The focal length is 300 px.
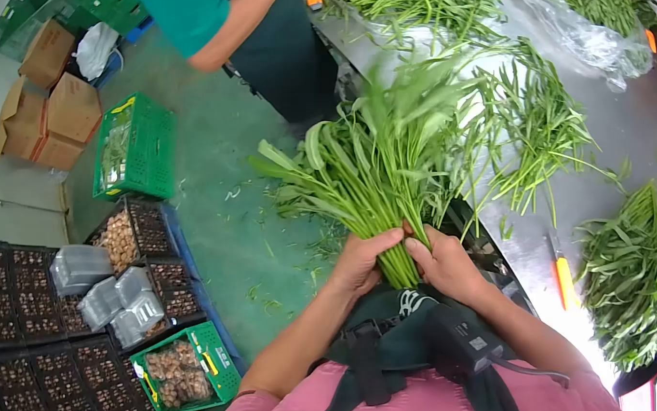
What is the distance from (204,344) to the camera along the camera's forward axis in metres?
1.193

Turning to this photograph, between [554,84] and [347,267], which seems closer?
[347,267]

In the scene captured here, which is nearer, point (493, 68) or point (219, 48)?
point (219, 48)

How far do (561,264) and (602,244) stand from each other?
0.118 metres

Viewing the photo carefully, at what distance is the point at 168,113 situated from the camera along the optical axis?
1.812m

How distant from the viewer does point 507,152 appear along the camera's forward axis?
0.544m

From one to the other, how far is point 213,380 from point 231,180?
108.7 centimetres

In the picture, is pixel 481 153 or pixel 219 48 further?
pixel 481 153

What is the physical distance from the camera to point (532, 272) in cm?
49.2

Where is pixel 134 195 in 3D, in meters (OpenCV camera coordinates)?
(-1.187, -0.073, 1.525)

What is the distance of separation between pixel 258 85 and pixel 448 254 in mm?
692

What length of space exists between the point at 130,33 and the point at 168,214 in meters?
2.095

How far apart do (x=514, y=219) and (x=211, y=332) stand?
1381 mm

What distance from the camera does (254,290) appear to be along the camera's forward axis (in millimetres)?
1505

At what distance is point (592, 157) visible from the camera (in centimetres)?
47.9

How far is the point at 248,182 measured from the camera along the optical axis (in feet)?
5.338

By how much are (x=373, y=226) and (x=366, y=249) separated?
39 millimetres

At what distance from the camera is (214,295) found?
155.2 cm

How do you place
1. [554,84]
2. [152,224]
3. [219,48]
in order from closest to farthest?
[219,48], [554,84], [152,224]

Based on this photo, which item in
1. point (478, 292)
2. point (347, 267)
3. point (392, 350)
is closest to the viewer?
point (392, 350)

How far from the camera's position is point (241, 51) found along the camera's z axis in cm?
64.8

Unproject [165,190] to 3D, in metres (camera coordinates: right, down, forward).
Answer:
(-1.043, -0.104, 1.689)

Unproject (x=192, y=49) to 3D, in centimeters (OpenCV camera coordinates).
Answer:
(-24.9, -28.0, 44.1)
